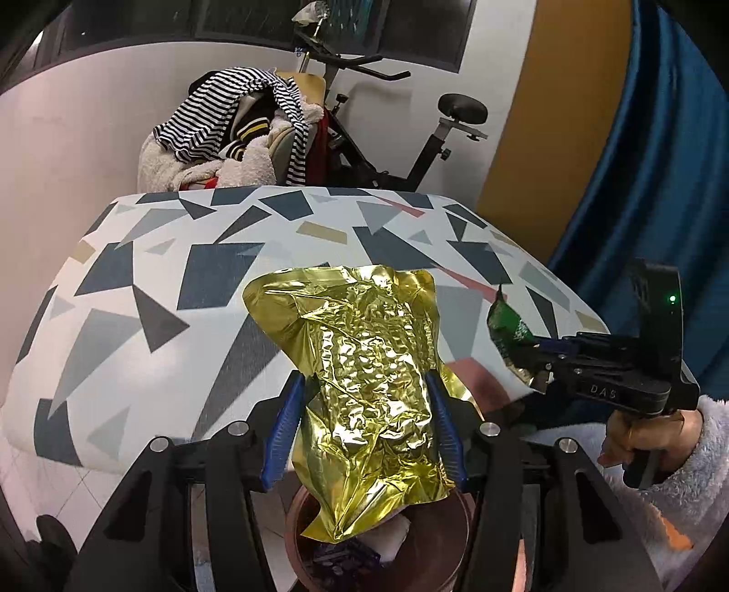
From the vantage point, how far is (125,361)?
0.205 m

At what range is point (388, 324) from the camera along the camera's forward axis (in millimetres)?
138

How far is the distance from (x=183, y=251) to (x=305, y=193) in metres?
0.318

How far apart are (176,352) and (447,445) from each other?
264 millimetres

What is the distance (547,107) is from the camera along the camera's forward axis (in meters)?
0.492

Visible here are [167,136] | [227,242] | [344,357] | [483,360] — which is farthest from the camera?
[167,136]

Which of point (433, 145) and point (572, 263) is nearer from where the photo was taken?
point (572, 263)

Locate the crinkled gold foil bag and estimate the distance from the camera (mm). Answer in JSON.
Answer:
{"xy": [365, 363], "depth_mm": 124}

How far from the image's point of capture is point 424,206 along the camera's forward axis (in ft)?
2.158

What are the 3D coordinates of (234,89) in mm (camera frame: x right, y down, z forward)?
(-405, -674, 627)

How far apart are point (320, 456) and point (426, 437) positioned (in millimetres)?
44

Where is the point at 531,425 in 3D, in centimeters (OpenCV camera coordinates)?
(36.0, 26.3, 47.8)

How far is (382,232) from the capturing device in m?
0.495

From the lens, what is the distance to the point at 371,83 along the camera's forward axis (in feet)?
3.700

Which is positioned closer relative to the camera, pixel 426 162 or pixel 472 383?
pixel 472 383

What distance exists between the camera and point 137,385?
193 millimetres

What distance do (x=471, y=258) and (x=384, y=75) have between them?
3.799 ft

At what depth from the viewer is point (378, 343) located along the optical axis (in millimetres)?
130
